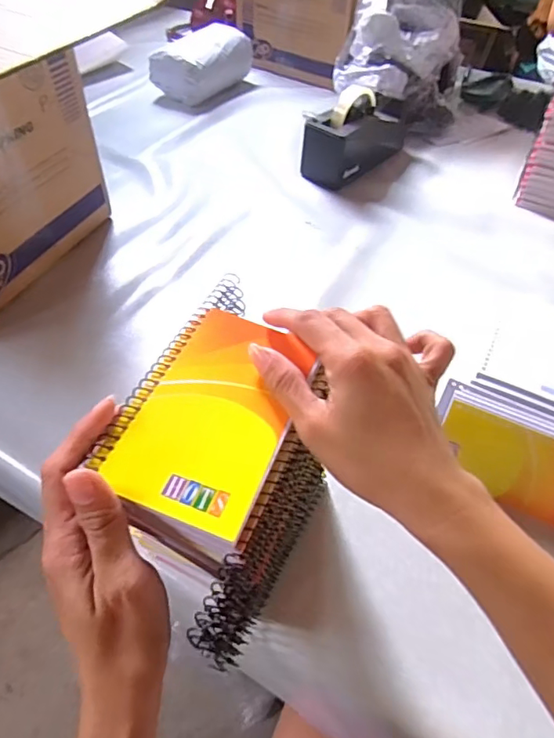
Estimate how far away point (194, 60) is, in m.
0.984
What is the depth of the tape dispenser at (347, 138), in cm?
83.0
